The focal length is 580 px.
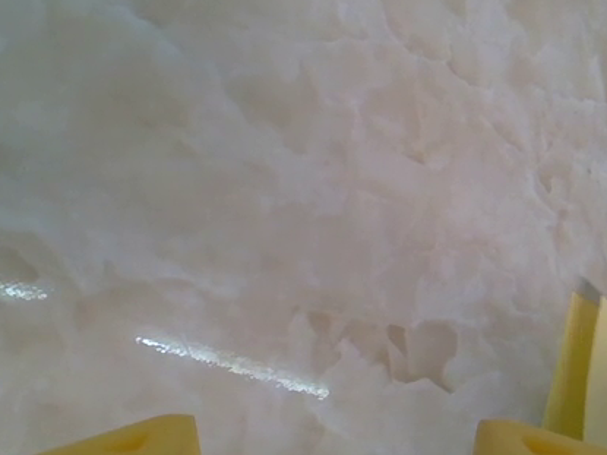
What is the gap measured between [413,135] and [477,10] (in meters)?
0.07

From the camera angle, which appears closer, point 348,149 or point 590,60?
point 348,149

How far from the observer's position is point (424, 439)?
22.5 centimetres

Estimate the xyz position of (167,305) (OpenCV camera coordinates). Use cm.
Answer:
(-3.9, 2.3, 16.9)

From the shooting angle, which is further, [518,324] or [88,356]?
[518,324]

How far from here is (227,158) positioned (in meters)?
0.18

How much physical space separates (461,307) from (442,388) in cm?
3.4

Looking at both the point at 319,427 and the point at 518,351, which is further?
the point at 518,351

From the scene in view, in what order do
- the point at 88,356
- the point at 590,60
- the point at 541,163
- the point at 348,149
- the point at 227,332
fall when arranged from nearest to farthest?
1. the point at 88,356
2. the point at 227,332
3. the point at 348,149
4. the point at 541,163
5. the point at 590,60

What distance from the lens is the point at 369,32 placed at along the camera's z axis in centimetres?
21.2

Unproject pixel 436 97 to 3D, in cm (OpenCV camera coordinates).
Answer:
(5.4, -5.3, 23.1)

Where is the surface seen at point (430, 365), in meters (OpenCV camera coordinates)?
(0.051, 0.055, 0.227)

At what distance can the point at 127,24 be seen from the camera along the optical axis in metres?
0.16

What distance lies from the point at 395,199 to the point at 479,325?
0.07 metres

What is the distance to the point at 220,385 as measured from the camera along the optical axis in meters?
0.18

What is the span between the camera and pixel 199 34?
0.576 ft

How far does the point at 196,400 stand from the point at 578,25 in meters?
0.26

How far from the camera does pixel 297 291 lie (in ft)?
0.64

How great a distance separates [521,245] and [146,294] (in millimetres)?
173

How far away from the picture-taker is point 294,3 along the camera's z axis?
194 millimetres

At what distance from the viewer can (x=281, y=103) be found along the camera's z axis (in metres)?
0.19

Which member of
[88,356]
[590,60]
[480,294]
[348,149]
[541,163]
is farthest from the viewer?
[590,60]

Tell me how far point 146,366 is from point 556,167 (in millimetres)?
214
